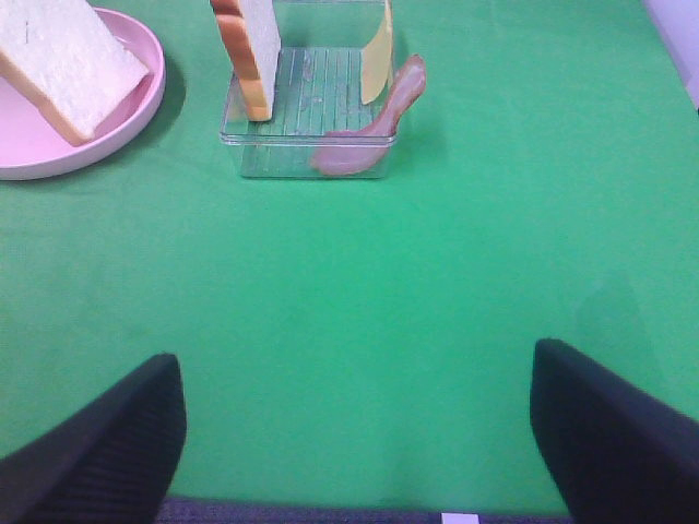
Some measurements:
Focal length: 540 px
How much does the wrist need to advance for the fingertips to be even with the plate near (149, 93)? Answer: ~0.398m
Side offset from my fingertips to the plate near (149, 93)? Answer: 0.167m to the left
